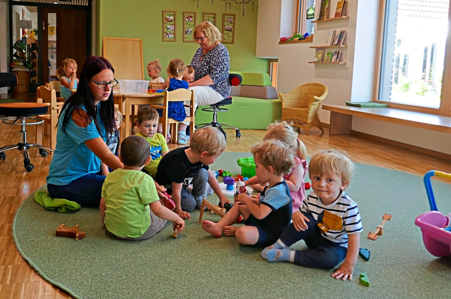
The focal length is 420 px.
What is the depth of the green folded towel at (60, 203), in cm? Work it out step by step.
Edge pixels: (35, 193), (79, 209)
Real span ≈ 27.1 cm
Span in the image = √((79 - 35)² + (209 - 193)²) = 47 px
Distance = focal length × real span / span in the image = 420 × 27.1 / 47 = 242.2 cm
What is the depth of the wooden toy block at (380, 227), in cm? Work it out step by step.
Edge pixels: (391, 214), (370, 239)
Real span ≈ 16.7 cm
Span in the image = √((391 - 370)² + (239 - 214)²) = 33 px
Distance = focal length × real span / span in the image = 420 × 16.7 / 33 = 212.5 cm
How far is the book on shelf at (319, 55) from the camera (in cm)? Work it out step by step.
Edge pixels: (320, 48), (317, 61)
Real span ≈ 21.3 cm
Span in the image = √((320 - 317)² + (61 - 48)²) = 13 px
Distance = focal length × real span / span in the image = 420 × 21.3 / 13 = 688.2 cm
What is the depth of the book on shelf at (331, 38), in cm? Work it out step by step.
Edge pixels: (332, 30), (328, 45)
Real span ≈ 23.1 cm
Span in the image = √((332 - 328)² + (45 - 30)²) = 16 px
Distance = focal length × real span / span in the image = 420 × 23.1 / 16 = 606.4 cm
